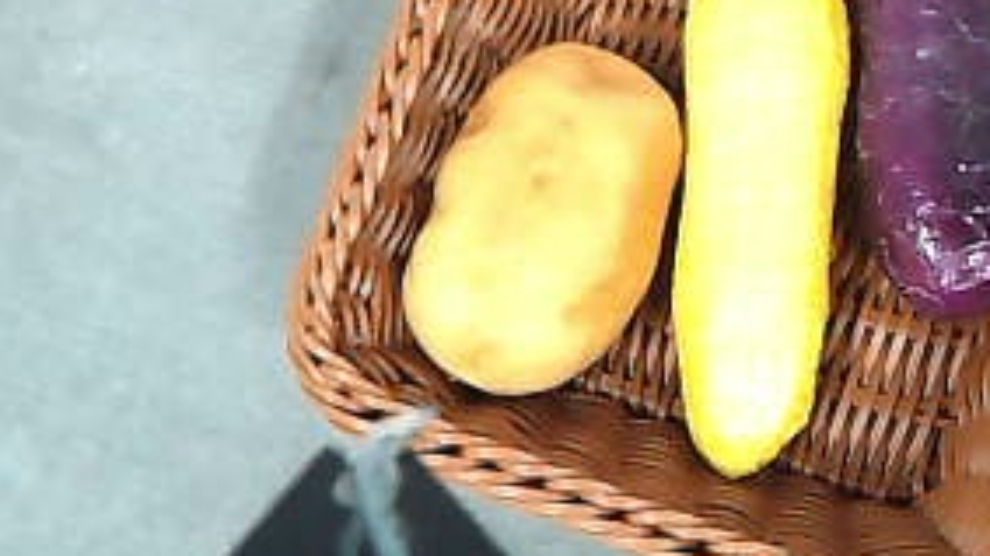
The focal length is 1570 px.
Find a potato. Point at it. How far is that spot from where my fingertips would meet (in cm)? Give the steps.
Where the fingertips would meet: pixel (383, 481), depth ≈ 13.4 cm
Potato: pixel (554, 183), depth ≈ 38.6 cm
Ahead = object depth − fingertip depth = 38.6 − 13.4 = 25.2 cm
Right of the fingertips ≈ 4.2 cm
Down from the fingertips ≈ -2.4 cm
Total distance = √(ahead² + right² + down²) = √(25.2² + 4.2² + (-2.4)²) = 25.7 cm
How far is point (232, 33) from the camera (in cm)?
48.7
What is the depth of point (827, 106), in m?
0.395
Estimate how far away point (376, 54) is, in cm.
47.6
